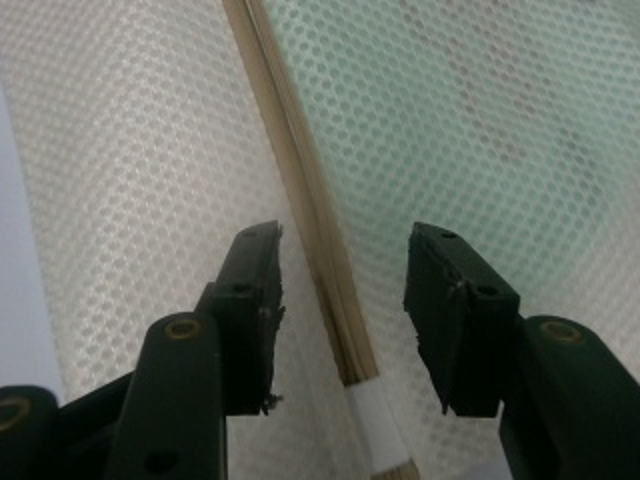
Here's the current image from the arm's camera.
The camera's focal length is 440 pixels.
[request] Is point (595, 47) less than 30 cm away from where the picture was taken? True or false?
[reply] True
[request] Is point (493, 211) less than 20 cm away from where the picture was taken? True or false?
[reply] True
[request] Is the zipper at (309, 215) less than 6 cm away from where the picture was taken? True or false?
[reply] False
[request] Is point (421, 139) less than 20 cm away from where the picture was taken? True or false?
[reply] True
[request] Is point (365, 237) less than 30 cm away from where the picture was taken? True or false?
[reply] True
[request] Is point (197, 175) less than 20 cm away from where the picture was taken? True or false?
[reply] True
